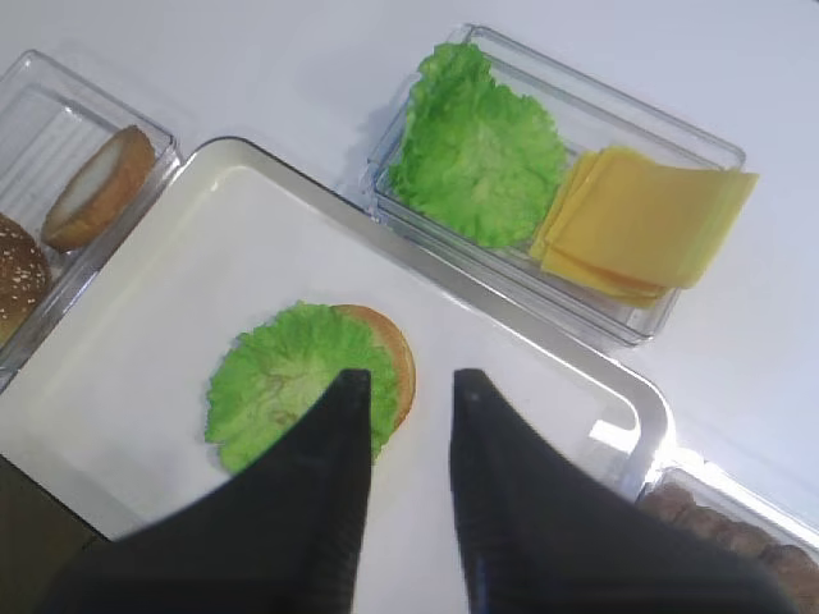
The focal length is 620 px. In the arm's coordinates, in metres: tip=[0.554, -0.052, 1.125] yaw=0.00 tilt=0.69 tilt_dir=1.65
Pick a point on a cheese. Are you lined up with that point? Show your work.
Cheese: at (646, 223)
Where the gripper would land if lowered vertically: (434, 463)
Gap right in the image ~ 0.130 m
Gap up in the image ~ 0.140 m
Image right, in the arm's axes = (cos(yaw), sin(yaw)) = (cos(0.00), sin(0.00)) = (1.000, 0.000)
Image up, in the arm's axes = (-sin(yaw), cos(yaw)) = (0.000, 1.000)
Move = gap right * image right + gap up * image up = 0.130 * (1.000, 0.000) + 0.140 * (0.000, 1.000) = (0.130, 0.140) m
Target = tip + move = (0.554, -0.052) + (0.130, 0.140) = (0.684, 0.088) m
Length of the move = sqrt(0.130**2 + 0.140**2) = 0.191 m
Lined up (within 0.02 m)? 0.191 >= 0.02, so no
